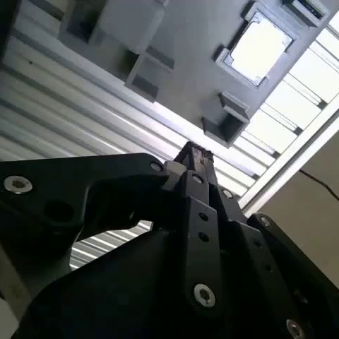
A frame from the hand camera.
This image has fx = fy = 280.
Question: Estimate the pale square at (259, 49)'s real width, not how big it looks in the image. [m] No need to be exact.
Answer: Close to 0.04 meters.

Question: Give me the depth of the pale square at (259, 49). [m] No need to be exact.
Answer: That's 0.27 meters.

